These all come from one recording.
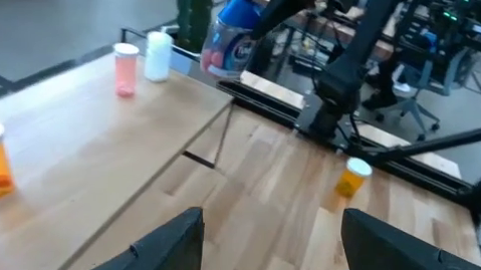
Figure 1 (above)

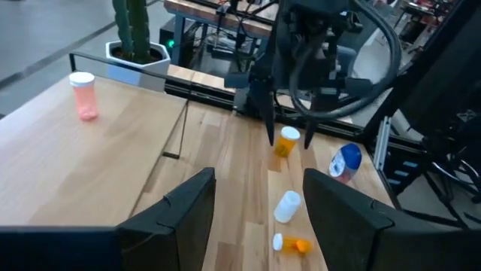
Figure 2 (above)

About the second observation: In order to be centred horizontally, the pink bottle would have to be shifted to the right.
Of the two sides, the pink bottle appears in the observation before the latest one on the left.
